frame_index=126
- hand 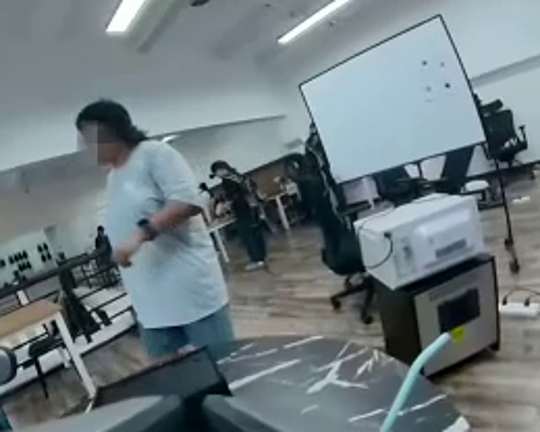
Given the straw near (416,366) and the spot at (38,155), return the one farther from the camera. the spot at (38,155)
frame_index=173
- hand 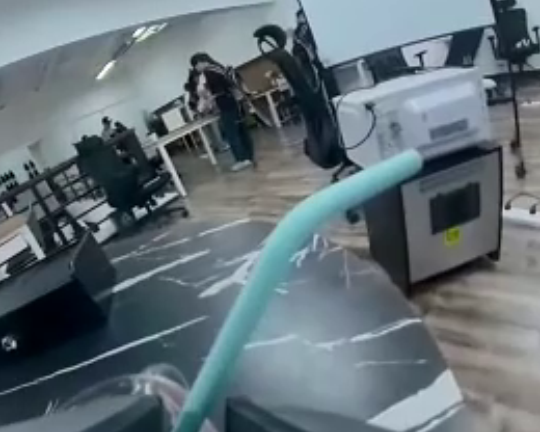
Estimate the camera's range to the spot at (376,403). around 0.5 feet
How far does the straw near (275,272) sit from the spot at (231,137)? around 13.0 feet
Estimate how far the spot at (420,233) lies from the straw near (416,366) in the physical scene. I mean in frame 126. around 3.3 feet
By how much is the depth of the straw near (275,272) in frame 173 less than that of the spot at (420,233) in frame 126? 3.6 feet
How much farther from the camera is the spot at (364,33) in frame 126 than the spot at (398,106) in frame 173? 12.4 feet
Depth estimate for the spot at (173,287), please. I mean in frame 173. around 1.2 feet
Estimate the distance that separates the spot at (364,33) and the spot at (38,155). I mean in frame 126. around 16.2 feet
